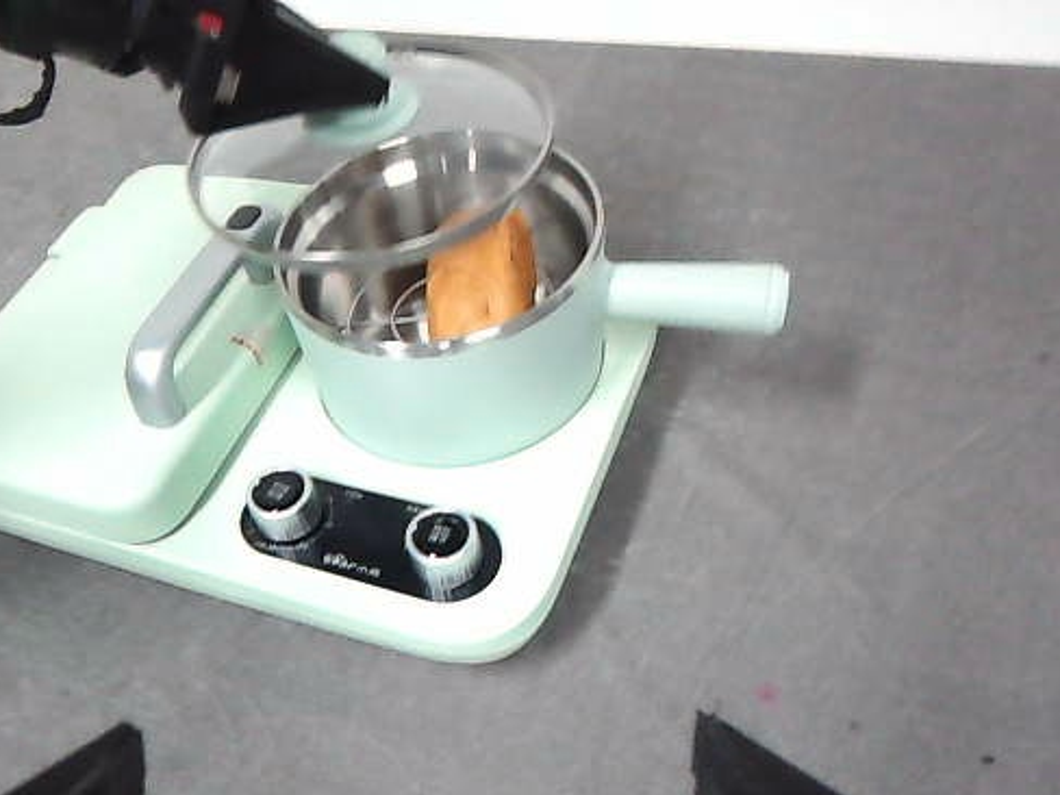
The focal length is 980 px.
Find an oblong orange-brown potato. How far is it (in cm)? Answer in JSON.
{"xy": [481, 276], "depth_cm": 45.3}
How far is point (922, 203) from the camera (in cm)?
61.5
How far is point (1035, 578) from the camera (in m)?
0.457
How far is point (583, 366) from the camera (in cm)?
47.4
